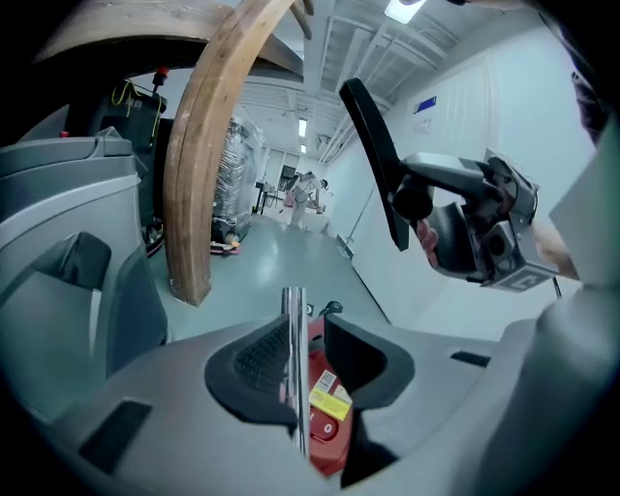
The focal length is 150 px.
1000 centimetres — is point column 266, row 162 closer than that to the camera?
Yes.
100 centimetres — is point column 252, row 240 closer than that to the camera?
No.
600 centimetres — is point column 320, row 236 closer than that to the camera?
Yes.
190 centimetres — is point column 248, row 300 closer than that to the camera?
Yes.
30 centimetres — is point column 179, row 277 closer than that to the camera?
No.
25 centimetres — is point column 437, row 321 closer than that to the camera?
No.
